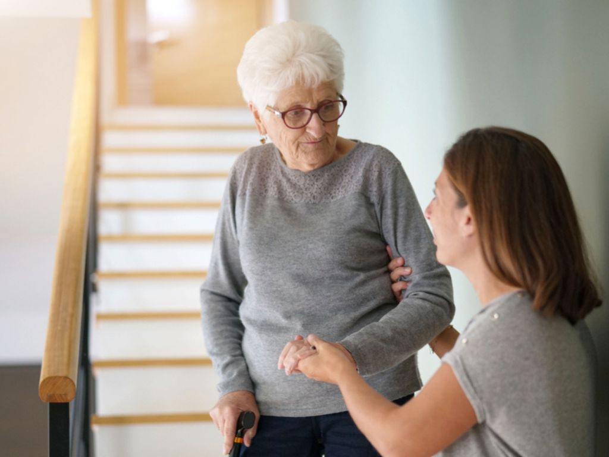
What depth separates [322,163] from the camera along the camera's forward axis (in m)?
1.49

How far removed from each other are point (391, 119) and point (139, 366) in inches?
65.0

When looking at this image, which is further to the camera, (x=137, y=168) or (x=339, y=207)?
(x=137, y=168)

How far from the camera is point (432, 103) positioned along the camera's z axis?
221 cm

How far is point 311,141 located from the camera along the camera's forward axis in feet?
4.80

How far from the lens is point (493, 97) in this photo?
5.65 ft

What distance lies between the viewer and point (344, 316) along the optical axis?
1.40 metres

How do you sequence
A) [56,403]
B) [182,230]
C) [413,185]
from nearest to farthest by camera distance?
[56,403], [413,185], [182,230]

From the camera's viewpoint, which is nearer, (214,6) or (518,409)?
(518,409)

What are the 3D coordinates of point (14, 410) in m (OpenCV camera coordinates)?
(-1.87, 1.17, 4.80)

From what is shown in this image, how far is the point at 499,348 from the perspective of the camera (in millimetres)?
991

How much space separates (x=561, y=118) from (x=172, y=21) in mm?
8218

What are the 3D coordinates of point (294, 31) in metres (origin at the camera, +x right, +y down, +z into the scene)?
(-0.02, -0.38, 1.44)

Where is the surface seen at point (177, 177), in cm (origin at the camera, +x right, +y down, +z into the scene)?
(-81, -32, 475)

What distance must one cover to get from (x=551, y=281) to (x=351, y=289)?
18.4 inches

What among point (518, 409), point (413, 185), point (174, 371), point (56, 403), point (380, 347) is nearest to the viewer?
point (518, 409)

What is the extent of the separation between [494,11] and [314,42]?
0.54 meters

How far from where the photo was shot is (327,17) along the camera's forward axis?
3.85m

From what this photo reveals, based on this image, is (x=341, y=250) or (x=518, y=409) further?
(x=341, y=250)

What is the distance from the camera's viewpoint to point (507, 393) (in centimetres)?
99

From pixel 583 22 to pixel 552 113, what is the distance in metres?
0.19

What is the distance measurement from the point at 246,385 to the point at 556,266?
2.23 ft

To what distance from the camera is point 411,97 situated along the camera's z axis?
8.03 feet
